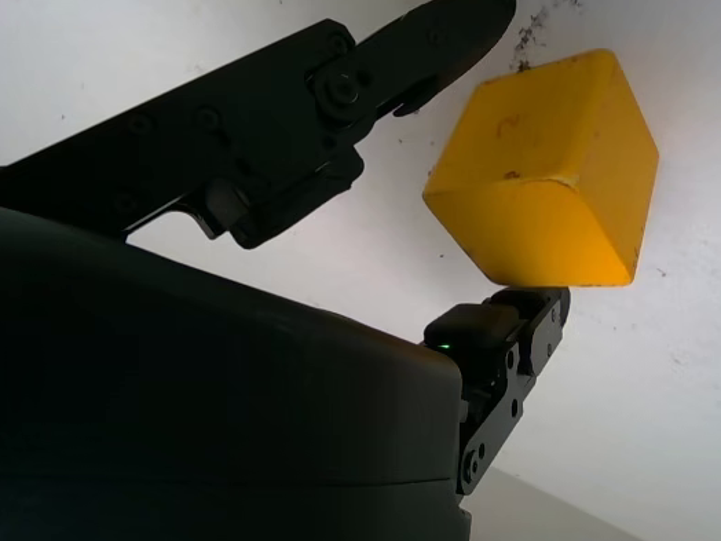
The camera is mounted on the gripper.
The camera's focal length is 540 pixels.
Can you estimate how wide the yellow block actually is? [centimeters] Reply in plain English.
The span of the yellow block from edge to edge is 6.9 cm.
How far back from the lens is the yellow block? [centimeters] Reply in plain English.
The camera is separated from the yellow block by 12.8 cm.
